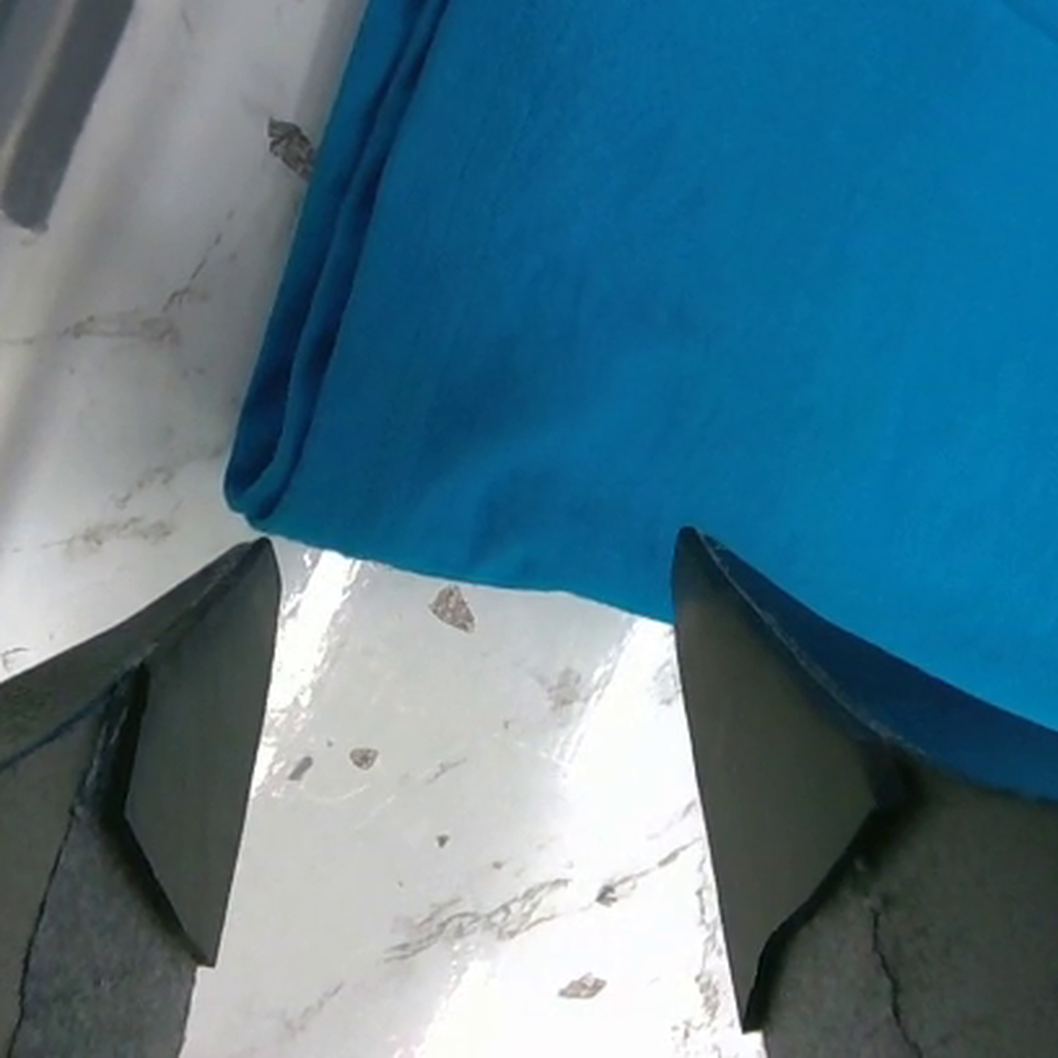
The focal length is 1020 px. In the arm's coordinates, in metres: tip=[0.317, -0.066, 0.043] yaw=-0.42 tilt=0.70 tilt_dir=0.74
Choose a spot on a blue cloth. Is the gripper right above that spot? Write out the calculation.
Blue cloth: pixel (805, 190)
Going straight down, the gripper lands at: (421, 513)
Error right in the image ≈ 0.073 m
Error up in the image ≈ 0.052 m
Image right, in the arm's axes = (cos(yaw), sin(yaw)) = (cos(-0.42), sin(-0.42)) = (0.913, -0.408)
Image up, in the arm's axes = (-sin(yaw), cos(yaw)) = (0.408, 0.913)
Move = error right · image right + error up · image up = 0.073 · (0.913, -0.408) + 0.052 · (0.408, 0.913) = (0.088, 0.018) m
Goal = tip + move = (0.317, -0.066) + (0.088, 0.018) = (0.405, -0.048) m
Distance to move = √(0.088² + 0.018²) = 0.090 m
Lined up (within 0.02 m)? 0.090 ≥ 0.02, so no
